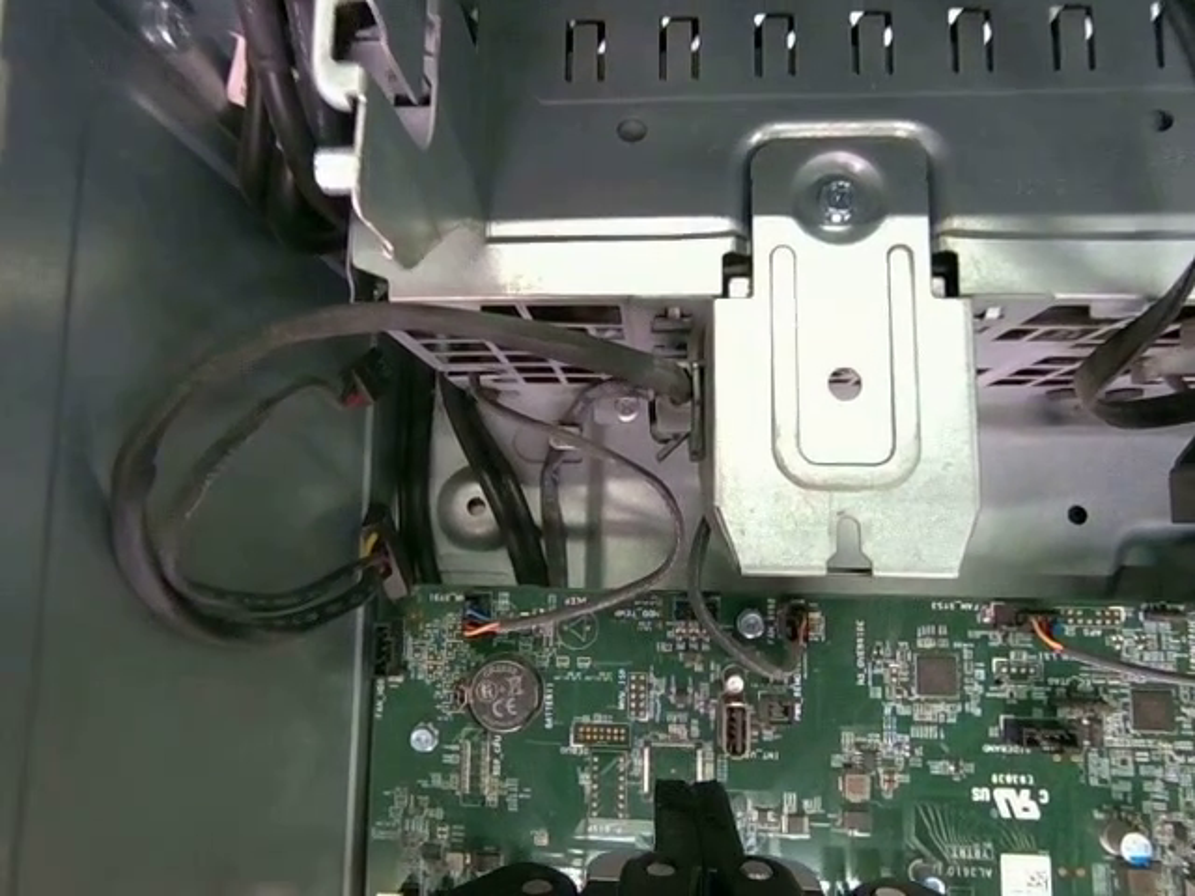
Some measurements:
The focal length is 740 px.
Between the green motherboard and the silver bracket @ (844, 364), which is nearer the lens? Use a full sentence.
Of the two, the silver bracket @ (844, 364) and the green motherboard, the one nearest the camera is the silver bracket.
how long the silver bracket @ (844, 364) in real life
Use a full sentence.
The true length of the silver bracket @ (844, 364), not its pixel size, is 76 mm.
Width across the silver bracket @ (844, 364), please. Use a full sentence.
In reality, the silver bracket @ (844, 364) is 48 mm wide.
